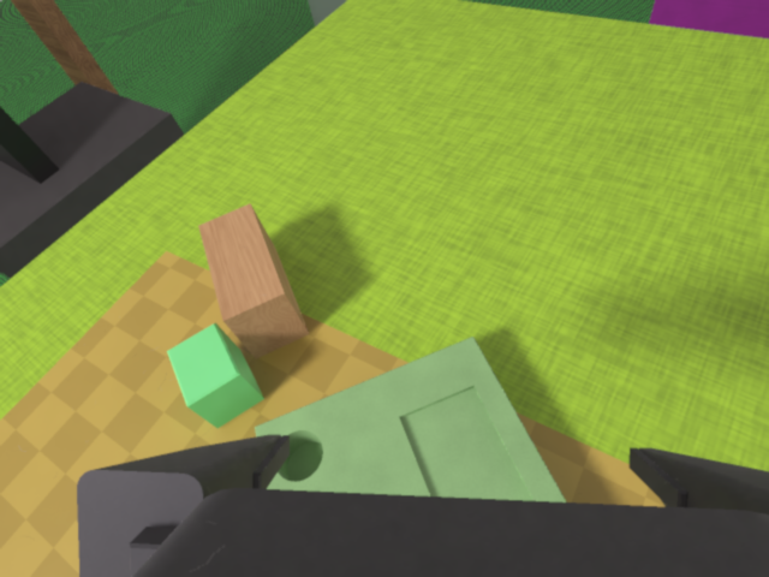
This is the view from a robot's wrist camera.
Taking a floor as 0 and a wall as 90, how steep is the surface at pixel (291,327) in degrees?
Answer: 90°
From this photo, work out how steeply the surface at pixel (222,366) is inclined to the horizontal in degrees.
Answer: 0°
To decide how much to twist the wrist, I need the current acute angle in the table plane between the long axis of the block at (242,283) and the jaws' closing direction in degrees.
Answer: 63°
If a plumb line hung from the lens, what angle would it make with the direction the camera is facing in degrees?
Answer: 36°
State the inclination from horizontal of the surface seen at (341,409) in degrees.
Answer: 0°
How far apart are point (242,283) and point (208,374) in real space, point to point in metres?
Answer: 0.056 meters
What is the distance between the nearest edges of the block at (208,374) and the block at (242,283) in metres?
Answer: 0.006 meters
